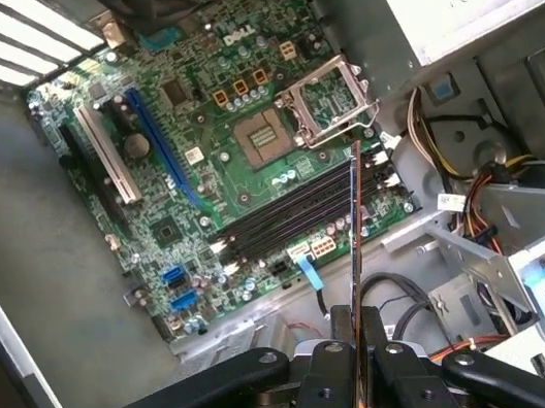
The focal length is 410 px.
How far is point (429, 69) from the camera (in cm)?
23.1
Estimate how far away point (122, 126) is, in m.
0.332
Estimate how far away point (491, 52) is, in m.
0.327
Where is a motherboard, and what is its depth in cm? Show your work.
Position in the image: (203, 141)
Opposite edges: (99, 225), (365, 87)
Size in the image = √((365 − 99)² + (225 − 87)²) = 300 px
Physical size ≈ 24.7 cm
Depth = focal length × physical size / size in the image = 410 × 24.7 / 300 = 33.8 cm
